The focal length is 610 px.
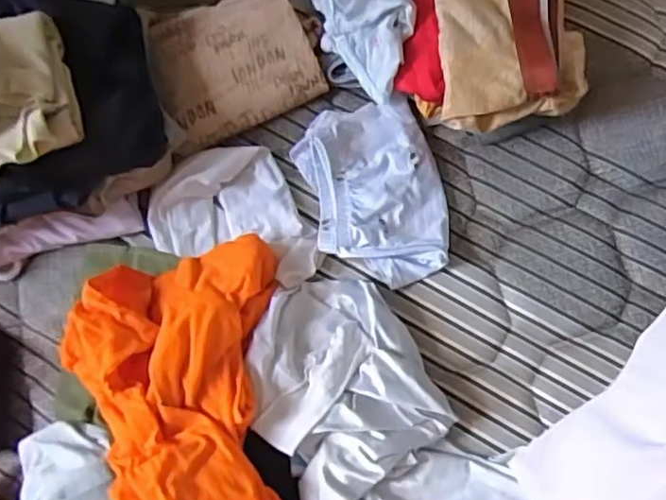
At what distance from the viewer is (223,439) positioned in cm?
53.2

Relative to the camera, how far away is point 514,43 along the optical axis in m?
0.54

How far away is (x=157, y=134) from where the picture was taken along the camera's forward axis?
2.076 feet

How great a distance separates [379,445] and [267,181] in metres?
0.29

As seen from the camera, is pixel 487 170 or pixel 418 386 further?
pixel 487 170

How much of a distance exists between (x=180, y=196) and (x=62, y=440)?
0.25 meters

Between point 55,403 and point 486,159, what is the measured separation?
0.49 meters

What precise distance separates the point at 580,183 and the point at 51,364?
1.824 feet

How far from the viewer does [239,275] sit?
58.8 cm

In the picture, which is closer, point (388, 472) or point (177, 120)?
point (388, 472)

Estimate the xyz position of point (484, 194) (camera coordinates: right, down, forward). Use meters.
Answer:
(0.153, -0.056, 0.600)

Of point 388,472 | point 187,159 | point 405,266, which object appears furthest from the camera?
point 187,159

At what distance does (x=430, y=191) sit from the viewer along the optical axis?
1.956ft

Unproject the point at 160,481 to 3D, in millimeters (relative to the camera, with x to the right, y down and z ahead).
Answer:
(-131, 182, 505)

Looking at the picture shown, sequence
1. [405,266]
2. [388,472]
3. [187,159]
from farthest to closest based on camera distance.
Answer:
[187,159]
[405,266]
[388,472]

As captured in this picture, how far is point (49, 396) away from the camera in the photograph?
651mm

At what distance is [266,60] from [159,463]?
39.4 cm

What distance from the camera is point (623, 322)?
1.756 feet

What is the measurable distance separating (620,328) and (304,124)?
382mm

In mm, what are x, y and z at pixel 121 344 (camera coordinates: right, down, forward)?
(-174, 81, 558)

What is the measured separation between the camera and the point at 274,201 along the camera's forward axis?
634 millimetres

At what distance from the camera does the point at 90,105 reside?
616 millimetres

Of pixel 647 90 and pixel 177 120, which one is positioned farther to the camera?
pixel 177 120
